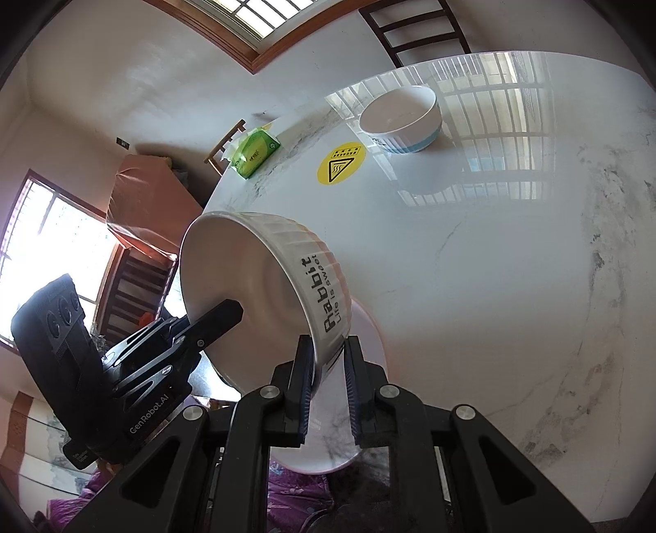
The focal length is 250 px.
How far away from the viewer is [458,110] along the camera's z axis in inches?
10.70

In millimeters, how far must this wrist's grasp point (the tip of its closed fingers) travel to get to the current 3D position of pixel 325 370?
23

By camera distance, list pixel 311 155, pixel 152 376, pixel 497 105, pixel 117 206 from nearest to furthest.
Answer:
1. pixel 152 376
2. pixel 497 105
3. pixel 311 155
4. pixel 117 206

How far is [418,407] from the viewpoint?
2.73 inches

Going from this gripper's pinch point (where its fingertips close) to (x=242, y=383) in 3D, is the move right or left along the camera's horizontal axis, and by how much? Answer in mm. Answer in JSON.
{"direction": "left", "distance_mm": 60}

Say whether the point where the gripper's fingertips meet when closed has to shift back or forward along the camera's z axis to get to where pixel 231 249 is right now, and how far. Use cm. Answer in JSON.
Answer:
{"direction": "forward", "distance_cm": 2.8}

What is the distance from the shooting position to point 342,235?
12.52 inches

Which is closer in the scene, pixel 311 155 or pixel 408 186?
pixel 408 186

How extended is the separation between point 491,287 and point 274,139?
0.60 meters

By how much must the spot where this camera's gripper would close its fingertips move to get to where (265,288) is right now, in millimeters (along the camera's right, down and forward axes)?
(-45, -29, 46)

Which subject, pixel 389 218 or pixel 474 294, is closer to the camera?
pixel 474 294

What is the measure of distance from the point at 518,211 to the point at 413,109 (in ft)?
0.69

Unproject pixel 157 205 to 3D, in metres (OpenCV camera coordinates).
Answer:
(-1.528, -0.663, 1.833)

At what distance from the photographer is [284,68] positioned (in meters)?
0.93

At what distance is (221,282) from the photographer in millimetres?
164

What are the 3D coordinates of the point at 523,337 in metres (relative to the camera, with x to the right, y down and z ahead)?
(0.157, 0.047, 0.153)

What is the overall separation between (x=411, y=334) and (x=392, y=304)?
3.8 centimetres

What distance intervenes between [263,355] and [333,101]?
60.6cm

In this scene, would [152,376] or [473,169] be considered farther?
[473,169]

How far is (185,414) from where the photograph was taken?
0.206 feet

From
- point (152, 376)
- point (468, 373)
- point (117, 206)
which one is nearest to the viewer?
point (152, 376)

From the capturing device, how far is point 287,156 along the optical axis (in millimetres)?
522

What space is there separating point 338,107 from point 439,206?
40.7cm

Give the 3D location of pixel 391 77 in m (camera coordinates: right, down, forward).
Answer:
(0.141, -0.443, 0.412)

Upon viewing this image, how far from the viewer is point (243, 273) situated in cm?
16.9

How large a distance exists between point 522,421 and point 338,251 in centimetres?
27.2

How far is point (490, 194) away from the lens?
21.1cm
